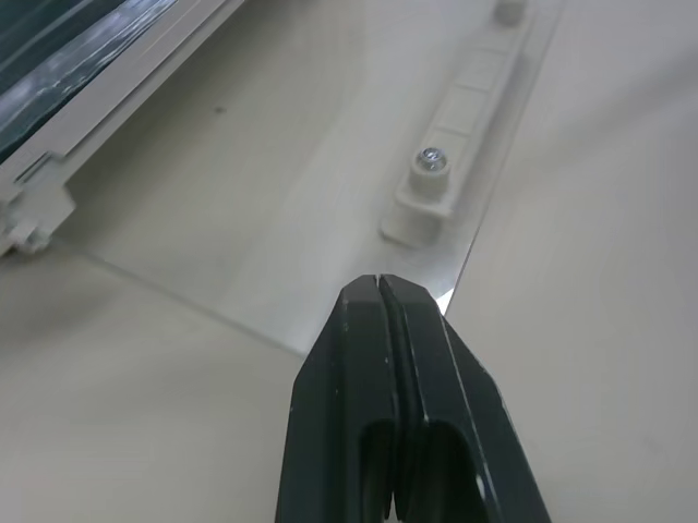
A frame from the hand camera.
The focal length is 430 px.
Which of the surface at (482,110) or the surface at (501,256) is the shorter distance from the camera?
the surface at (501,256)
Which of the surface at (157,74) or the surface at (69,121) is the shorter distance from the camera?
the surface at (69,121)
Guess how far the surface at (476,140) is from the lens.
149 millimetres
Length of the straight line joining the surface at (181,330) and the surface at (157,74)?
89 millimetres
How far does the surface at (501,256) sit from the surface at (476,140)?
43 millimetres
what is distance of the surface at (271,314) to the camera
133 millimetres
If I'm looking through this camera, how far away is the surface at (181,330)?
134 millimetres
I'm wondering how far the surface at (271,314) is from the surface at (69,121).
83 millimetres
